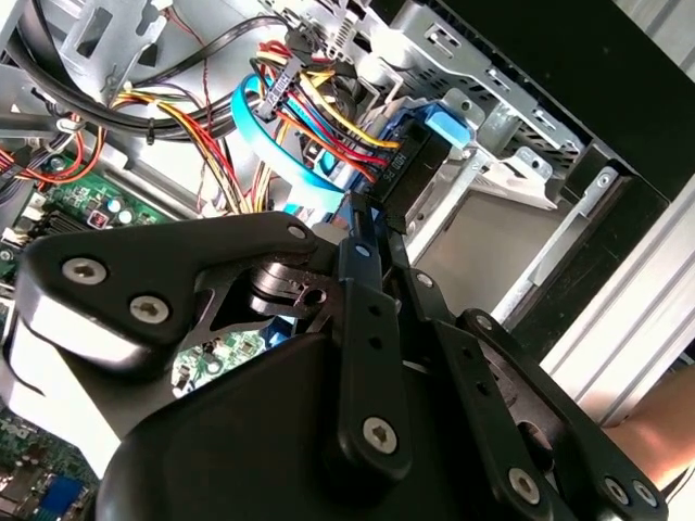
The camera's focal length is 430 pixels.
Question: I'm trying to figure out if the spot at pixel 399,197 or the spot at pixel 569,454 is closer to the camera. Which?
Answer: the spot at pixel 569,454

Question: I'm trying to tell which is farther from the camera, the spot at pixel 196,442 or the spot at pixel 525,224.
Answer: the spot at pixel 525,224

Question: Say how far the spot at pixel 248,394 is from the spot at pixel 113,256. Report lengths in centimetres. No need to be exact. Write numbers in words.
Answer: three centimetres

Question: So how far away from us is the spot at pixel 113,256 in this picture? Report lengths in centimetres. No need to be exact. Write numbers in words.
Answer: eight centimetres

Question: Depth estimate for the spot at pixel 248,394, please. Report lengths in centimetres. No need to be exact. Write numbers in words.
Answer: seven centimetres

